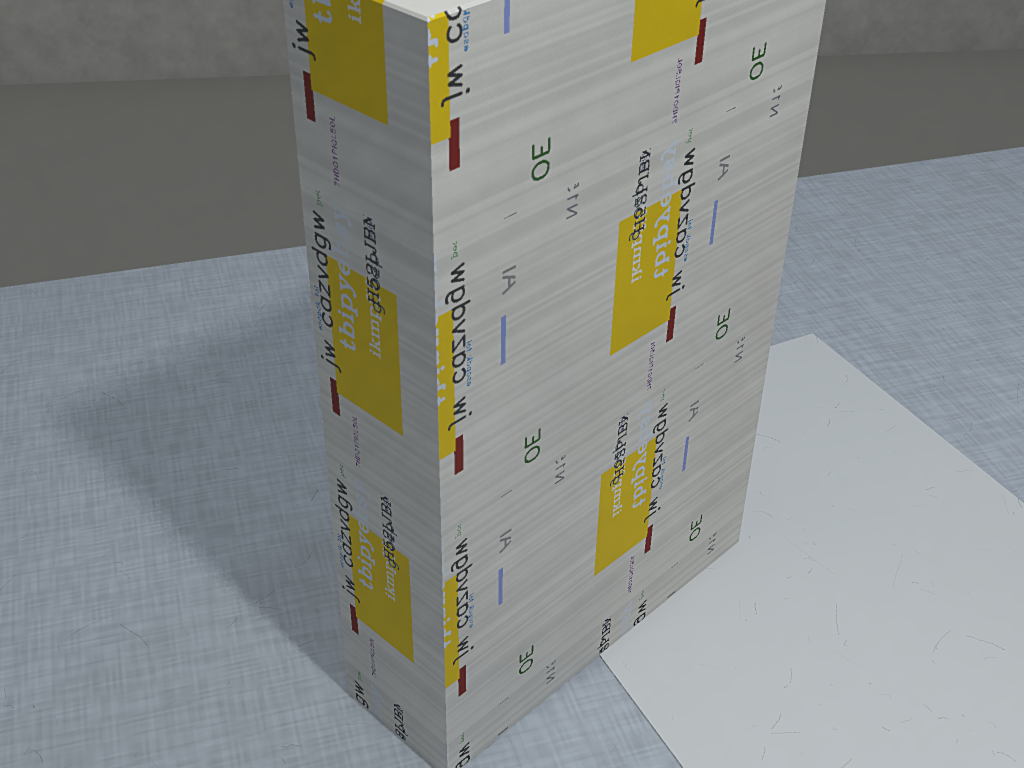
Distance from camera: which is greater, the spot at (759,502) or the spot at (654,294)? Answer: spot at (759,502)
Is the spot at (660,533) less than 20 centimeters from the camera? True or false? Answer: false
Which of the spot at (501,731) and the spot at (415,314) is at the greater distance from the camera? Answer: spot at (501,731)
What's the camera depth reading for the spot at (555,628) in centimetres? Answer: 49.6
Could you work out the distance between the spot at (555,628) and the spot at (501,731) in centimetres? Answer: 4.7
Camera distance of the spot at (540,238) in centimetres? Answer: 38.1
